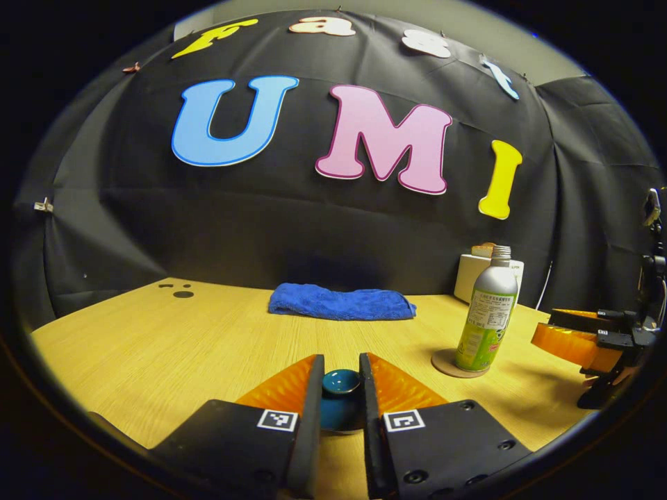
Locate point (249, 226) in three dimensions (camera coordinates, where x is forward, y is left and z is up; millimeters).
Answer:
(589, 231, 75)

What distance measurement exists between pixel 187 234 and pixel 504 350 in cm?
84.2

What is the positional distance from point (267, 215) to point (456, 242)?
0.595m

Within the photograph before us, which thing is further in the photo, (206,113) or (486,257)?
(486,257)

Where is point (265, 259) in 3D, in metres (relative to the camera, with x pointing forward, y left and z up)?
(0.622, 0.196, -0.029)

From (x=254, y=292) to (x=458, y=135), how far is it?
0.884 m

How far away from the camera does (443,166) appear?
610 millimetres

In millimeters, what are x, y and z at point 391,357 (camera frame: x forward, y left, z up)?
(295, -85, -184)

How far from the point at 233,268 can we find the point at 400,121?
713mm

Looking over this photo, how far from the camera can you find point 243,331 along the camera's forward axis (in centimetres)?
34.8

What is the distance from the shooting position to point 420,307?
1.831ft

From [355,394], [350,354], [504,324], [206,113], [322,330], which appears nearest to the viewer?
[355,394]

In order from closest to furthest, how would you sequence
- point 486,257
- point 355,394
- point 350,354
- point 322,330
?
point 355,394 → point 350,354 → point 322,330 → point 486,257

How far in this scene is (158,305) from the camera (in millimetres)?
381

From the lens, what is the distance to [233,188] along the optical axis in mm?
549

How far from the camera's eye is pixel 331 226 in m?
0.613

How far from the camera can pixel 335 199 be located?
1.954ft

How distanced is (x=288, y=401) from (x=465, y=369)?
284 millimetres

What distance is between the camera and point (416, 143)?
580 mm

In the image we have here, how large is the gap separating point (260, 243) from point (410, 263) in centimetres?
45.2

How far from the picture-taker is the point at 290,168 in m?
0.557

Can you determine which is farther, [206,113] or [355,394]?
[206,113]

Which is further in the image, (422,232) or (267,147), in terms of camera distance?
(422,232)
